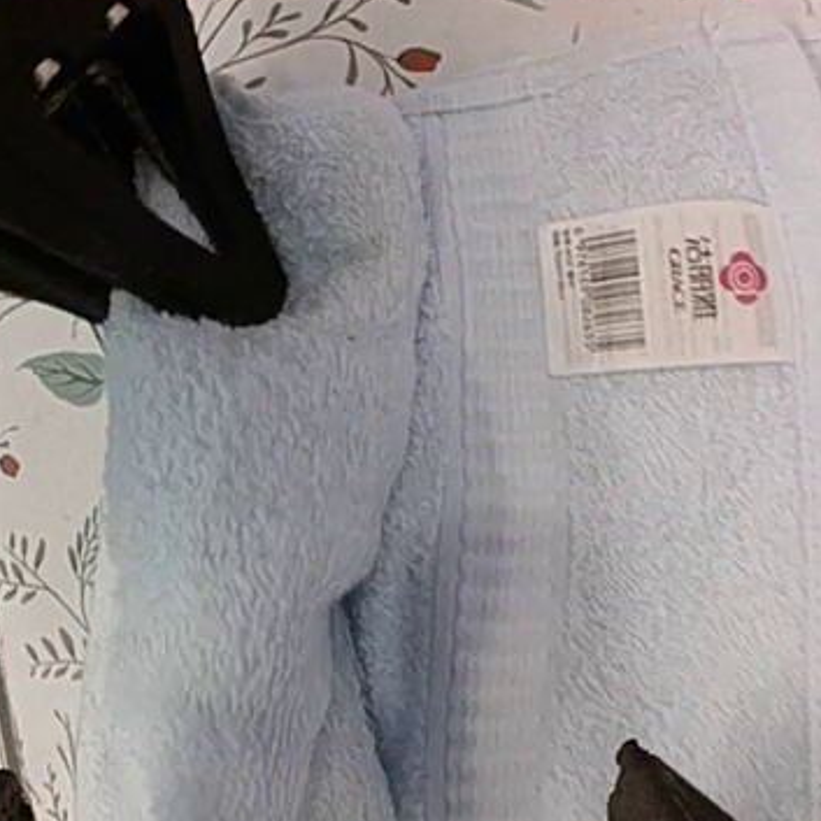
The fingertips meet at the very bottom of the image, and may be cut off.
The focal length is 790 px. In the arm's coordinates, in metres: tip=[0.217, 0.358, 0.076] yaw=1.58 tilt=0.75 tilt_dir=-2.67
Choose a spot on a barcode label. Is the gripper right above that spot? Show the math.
Barcode label: at (612, 289)
Going straight down, the gripper lands at: (446, 721)
Gap right in the image ≈ 0.041 m
Gap up in the image ≈ 0.087 m
Image right, in the arm's axes = (cos(yaw), sin(yaw)) = (cos(1.58), sin(1.58)) = (-0.009, 1.000)
Image up, in the arm's axes = (-sin(yaw), cos(yaw)) = (-1.000, -0.009)
Move = gap right × image right + gap up × image up = 0.041 × (-0.009, 1.000) + 0.087 × (-1.000, -0.009) = (-0.087, 0.040) m
Goal = tip + move = (0.217, 0.358) + (-0.087, 0.040) = (0.130, 0.398) m
Distance to move = √((-0.087)² + 0.040²) = 0.096 m
Lined up (within 0.02 m)? 0.096 ≥ 0.02, so no
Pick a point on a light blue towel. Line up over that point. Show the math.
Light blue towel: at (724, 564)
Going straight down, the gripper lands at: (446, 721)
Gap right in the image ≈ 0.058 m
Gap up in the image ≈ 0.028 m
Image right, in the arm's axes = (cos(yaw), sin(yaw)) = (cos(1.58), sin(1.58)) = (-0.009, 1.000)
Image up, in the arm's axes = (-sin(yaw), cos(yaw)) = (-1.000, -0.009)
Move = gap right × image right + gap up × image up = 0.058 × (-0.009, 1.000) + 0.028 × (-1.000, -0.009) = (-0.029, 0.058) m
Goal = tip + move = (0.217, 0.358) + (-0.029, 0.058) = (0.188, 0.416) m
Distance to move = √((-0.029)² + 0.058²) = 0.065 m
Lined up before the move (within 0.02 m)? 0.065 ≥ 0.02, so no
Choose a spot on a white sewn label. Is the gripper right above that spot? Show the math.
White sewn label: at (677, 284)
Going straight down, the gripper lands at: (446, 721)
Gap right in the image ≈ 0.055 m
Gap up in the image ≈ 0.085 m
Image right, in the arm's axes = (cos(yaw), sin(yaw)) = (cos(1.58), sin(1.58)) = (-0.009, 1.000)
Image up, in the arm's axes = (-sin(yaw), cos(yaw)) = (-1.000, -0.009)
Move = gap right × image right + gap up × image up = 0.055 × (-0.009, 1.000) + 0.085 × (-1.000, -0.009) = (-0.085, 0.054) m
Goal = tip + move = (0.217, 0.358) + (-0.085, 0.054) = (0.132, 0.412) m
Distance to move = √((-0.085)² + 0.054²) = 0.101 m
Lined up (within 0.02 m)? 0.101 ≥ 0.02, so no
